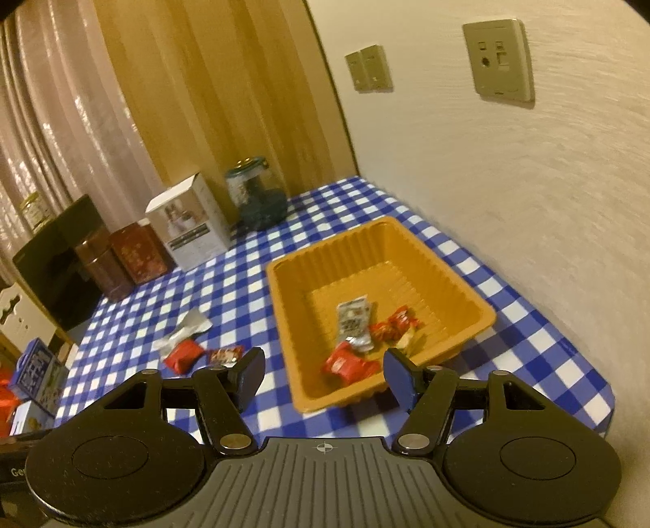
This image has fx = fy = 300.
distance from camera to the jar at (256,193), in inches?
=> 26.1 in, roughly.
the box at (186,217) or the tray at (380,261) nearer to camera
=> That's the tray.
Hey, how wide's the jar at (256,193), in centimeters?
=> Around 11.6 cm across.
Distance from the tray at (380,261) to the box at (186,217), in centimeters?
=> Close to 43.5 cm.
